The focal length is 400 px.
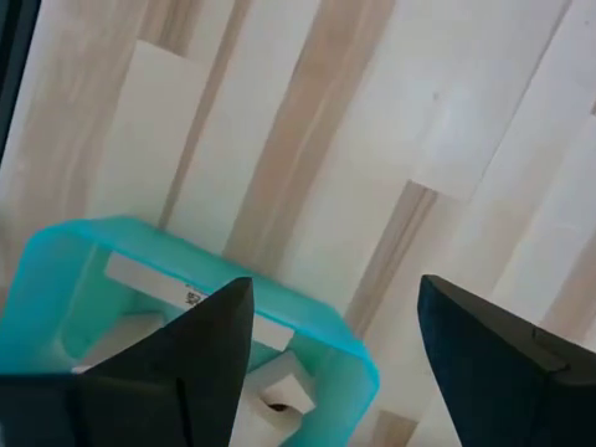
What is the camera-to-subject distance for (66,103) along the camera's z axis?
9.08 inches

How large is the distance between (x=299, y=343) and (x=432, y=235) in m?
0.113

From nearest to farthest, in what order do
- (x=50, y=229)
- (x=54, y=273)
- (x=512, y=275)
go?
(x=50, y=229) < (x=54, y=273) < (x=512, y=275)

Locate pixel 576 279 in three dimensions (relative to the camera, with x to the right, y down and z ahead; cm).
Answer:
(19.0, 3.9, 27.4)

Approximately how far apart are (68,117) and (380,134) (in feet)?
0.602

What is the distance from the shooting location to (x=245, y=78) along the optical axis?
23.3cm

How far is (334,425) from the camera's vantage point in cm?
23.1

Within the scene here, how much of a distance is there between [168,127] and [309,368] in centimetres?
18.1

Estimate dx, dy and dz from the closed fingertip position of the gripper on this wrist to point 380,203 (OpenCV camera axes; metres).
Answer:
(0.042, -0.032, 0.145)

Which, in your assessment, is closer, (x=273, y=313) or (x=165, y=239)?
(x=273, y=313)

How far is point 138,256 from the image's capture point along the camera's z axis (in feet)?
0.619

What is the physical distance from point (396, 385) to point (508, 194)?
15.1cm

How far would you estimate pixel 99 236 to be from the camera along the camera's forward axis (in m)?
0.183

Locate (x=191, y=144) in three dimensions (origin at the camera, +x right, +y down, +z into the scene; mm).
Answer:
(-63, -47, 240)

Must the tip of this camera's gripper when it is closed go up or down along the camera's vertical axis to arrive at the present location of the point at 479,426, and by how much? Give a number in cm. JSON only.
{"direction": "down", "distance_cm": 2.0}

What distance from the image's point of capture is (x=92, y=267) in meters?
0.254

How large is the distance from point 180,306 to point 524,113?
0.241 m

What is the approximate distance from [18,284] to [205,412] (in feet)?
0.543

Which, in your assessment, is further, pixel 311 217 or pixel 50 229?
pixel 311 217

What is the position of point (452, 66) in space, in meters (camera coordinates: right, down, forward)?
(0.091, -0.093, 0.238)

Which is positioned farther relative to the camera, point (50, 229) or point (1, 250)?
point (1, 250)

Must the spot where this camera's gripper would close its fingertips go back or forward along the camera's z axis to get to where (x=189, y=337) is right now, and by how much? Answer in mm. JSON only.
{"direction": "back", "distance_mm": 39}

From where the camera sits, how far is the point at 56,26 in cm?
22.1

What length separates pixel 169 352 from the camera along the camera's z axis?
0.065m

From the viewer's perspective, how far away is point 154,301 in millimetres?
259

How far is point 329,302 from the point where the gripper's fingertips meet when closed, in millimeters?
163

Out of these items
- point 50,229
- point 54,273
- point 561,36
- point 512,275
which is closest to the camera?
point 50,229
